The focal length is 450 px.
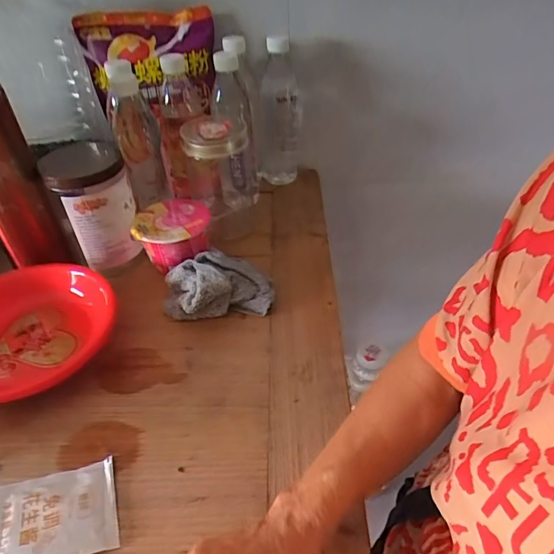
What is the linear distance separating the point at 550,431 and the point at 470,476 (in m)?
0.064

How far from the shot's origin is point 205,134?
0.584m

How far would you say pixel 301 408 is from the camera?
45.3 centimetres

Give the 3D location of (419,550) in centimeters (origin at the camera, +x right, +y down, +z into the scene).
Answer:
(11.0, 21.2, 34.9)

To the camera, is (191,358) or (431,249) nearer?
(191,358)

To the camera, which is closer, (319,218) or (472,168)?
(319,218)

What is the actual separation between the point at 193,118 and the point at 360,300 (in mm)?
596

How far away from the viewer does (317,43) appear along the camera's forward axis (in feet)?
2.256

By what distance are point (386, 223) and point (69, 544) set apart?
2.718 ft

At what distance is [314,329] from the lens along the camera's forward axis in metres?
0.527

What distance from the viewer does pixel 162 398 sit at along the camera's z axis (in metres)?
0.465

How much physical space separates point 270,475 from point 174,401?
0.128 m

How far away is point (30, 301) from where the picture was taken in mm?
534

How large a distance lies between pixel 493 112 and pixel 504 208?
223 mm

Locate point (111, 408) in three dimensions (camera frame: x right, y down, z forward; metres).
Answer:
(-0.168, 0.133, 0.457)

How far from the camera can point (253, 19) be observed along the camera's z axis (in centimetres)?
59.1

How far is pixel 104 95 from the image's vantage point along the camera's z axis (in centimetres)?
66.4

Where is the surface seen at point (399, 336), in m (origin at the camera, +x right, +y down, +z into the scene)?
(0.296, 0.144, 1.093)

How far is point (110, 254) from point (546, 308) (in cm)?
50.1

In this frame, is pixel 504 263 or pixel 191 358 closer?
pixel 504 263

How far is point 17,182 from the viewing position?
511mm

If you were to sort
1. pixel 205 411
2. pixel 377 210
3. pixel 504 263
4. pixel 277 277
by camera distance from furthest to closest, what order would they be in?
pixel 377 210 > pixel 277 277 > pixel 205 411 > pixel 504 263

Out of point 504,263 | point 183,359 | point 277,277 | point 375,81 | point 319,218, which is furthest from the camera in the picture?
point 375,81
